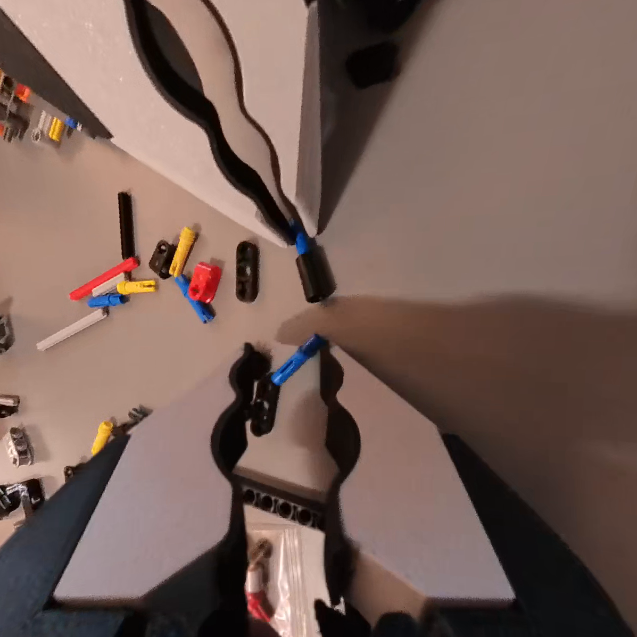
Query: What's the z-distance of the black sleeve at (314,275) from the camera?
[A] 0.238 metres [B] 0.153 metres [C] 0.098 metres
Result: B
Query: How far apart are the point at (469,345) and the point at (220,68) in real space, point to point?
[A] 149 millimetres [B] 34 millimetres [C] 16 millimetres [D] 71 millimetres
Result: A
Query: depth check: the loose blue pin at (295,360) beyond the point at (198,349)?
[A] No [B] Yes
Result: A
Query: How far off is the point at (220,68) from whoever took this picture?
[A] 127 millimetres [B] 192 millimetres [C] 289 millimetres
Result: B
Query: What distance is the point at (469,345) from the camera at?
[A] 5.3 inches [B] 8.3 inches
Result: A
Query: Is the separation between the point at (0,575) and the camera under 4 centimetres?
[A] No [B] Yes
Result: A
